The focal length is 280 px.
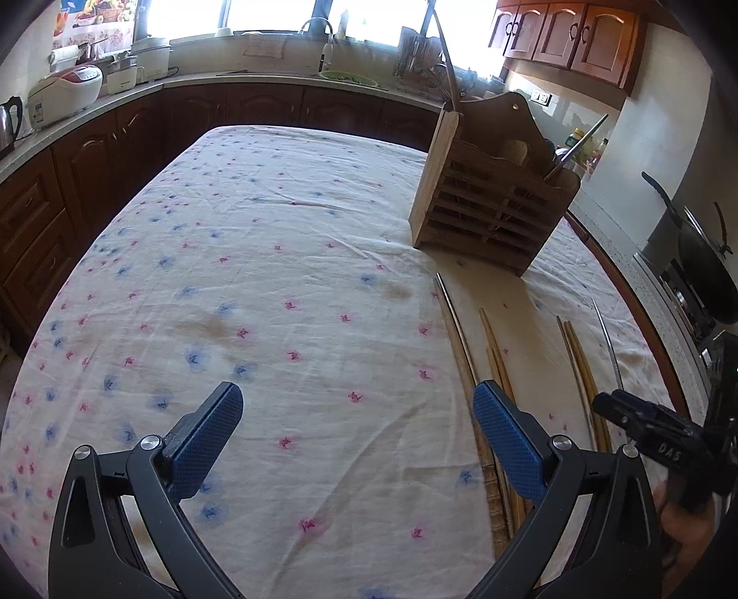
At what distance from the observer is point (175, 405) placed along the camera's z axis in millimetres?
129

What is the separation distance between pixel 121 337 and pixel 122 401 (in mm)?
47

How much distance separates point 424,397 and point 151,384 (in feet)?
0.550

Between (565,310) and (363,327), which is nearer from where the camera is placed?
(363,327)

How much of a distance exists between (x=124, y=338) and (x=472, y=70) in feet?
6.683

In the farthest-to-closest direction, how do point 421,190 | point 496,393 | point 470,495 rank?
point 421,190, point 470,495, point 496,393

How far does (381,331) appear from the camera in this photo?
0.645 feet

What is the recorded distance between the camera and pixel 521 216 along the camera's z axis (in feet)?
0.779

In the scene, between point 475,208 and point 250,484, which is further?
point 475,208

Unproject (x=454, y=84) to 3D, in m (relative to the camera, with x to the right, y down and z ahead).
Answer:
(0.086, -0.190, 0.183)

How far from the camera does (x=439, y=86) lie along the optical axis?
1.224 m

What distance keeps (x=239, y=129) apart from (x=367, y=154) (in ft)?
0.814

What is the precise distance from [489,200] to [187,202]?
0.999 feet

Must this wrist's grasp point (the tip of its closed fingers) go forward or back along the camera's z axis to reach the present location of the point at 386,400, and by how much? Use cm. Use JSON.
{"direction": "forward", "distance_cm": 3.2}

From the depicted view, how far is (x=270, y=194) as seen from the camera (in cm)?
28.8

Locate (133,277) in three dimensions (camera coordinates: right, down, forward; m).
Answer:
(-0.176, -0.020, 0.176)

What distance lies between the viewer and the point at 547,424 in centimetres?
16.8

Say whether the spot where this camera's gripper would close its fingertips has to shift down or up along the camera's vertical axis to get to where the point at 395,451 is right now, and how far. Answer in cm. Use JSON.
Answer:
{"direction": "down", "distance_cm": 4.7}

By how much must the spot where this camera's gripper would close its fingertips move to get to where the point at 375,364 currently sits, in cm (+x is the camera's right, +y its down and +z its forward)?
(1.3, 0.4, 4.7)

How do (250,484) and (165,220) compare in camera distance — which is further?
(165,220)

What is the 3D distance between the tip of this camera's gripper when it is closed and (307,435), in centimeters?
4.4

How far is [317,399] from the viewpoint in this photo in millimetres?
154

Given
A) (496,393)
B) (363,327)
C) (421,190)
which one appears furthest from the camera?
(421,190)

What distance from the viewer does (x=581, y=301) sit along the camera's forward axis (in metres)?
0.300

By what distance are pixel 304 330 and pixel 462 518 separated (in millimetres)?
154

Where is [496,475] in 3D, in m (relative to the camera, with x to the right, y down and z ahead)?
(0.088, 0.108, 0.138)

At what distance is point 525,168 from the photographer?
201 mm
